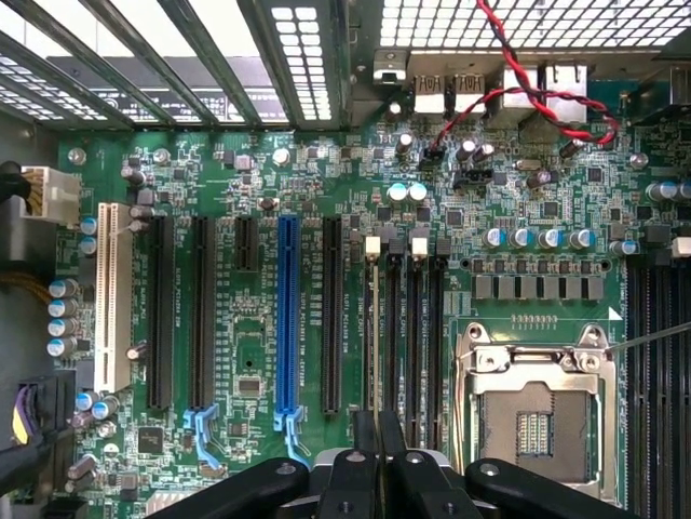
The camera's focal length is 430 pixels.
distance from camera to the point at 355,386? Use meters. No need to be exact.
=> 0.20 meters
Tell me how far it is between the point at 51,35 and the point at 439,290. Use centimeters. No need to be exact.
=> 17 centimeters
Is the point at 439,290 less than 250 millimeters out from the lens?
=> yep
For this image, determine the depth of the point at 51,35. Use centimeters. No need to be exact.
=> 13 centimeters
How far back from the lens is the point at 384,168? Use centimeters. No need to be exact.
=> 21 centimeters
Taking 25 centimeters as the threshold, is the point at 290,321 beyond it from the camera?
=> nope
